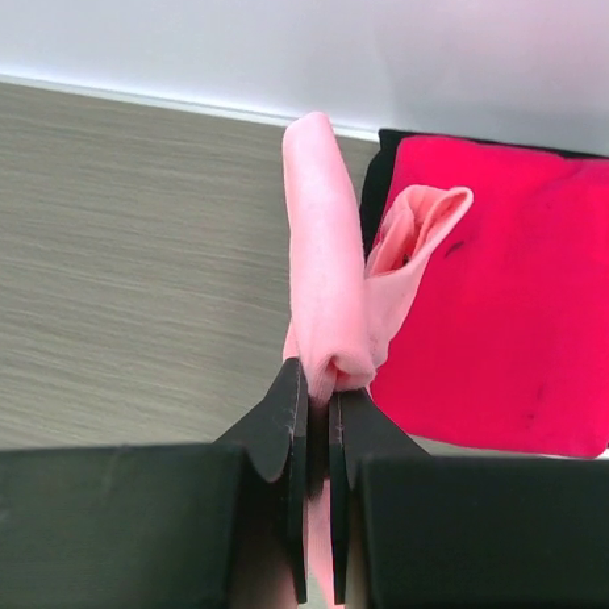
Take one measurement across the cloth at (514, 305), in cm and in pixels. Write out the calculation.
Physical size ≈ 23.5 cm
Edges: (497, 448), (534, 152)
Size in pixels = sqrt((534 - 497)^2 + (448 - 152)^2) = 298 px
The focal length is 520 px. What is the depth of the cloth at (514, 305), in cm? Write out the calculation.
Distance from the camera = focal length * physical size / size in pixels = 520 * 23.5 / 298 = 41.0 cm
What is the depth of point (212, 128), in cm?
57.4
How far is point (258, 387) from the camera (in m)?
0.51
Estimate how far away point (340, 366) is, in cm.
12.7
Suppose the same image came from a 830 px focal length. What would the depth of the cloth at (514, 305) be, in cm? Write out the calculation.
Distance from the camera = focal length * physical size / size in pixels = 830 * 23.5 / 298 = 65.5 cm
